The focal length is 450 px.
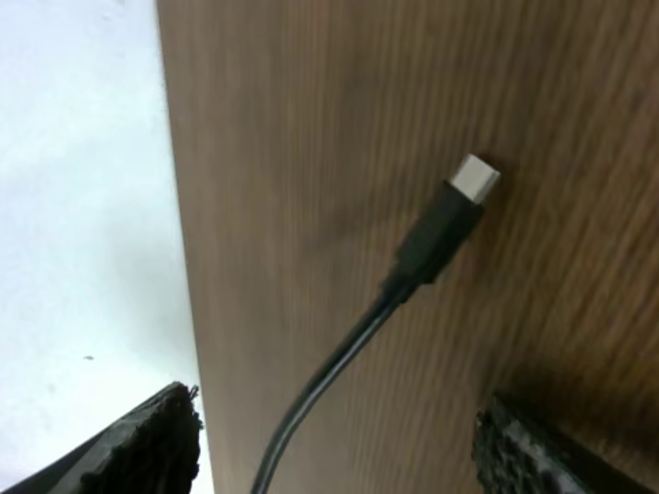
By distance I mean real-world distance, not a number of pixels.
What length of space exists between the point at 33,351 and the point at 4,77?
4.85 inches

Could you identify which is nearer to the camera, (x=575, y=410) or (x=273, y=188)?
(x=575, y=410)

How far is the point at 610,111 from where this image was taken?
71mm

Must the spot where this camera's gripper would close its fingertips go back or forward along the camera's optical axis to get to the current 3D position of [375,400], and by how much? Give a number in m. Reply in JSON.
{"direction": "forward", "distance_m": 0.049}

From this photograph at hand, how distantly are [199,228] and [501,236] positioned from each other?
6.07 inches

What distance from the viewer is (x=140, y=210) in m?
0.22

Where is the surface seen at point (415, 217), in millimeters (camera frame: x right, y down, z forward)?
(21, -7, 109)

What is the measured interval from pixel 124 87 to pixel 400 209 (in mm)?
143

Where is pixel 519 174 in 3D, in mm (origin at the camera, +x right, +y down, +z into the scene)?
(37, -14, 85)

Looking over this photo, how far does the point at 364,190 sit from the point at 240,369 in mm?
139

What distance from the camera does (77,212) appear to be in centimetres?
19.8

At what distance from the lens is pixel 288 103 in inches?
5.28

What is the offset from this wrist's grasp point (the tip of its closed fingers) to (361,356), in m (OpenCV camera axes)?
(0.008, 0.000, 0.047)

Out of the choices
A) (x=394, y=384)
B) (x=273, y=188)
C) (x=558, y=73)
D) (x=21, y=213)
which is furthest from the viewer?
(x=21, y=213)

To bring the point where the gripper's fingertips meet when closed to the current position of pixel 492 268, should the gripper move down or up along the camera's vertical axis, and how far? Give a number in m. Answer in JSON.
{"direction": "up", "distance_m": 0.030}

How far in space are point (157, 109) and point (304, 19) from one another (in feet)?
0.36

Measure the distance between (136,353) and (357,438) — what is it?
0.15 metres

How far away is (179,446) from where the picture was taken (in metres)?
0.09

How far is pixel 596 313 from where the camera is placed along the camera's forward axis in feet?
0.27

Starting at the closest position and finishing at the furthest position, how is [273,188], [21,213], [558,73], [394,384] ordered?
[558,73]
[394,384]
[273,188]
[21,213]

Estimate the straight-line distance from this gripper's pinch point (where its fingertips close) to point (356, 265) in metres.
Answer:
0.05

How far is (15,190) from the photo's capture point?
179 millimetres

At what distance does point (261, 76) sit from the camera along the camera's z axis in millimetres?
140

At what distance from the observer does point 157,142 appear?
0.684ft

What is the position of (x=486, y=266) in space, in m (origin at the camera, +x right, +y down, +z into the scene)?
(0.035, 0.004, 0.098)

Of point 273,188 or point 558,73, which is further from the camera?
point 273,188

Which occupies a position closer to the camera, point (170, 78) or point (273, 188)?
point (273, 188)
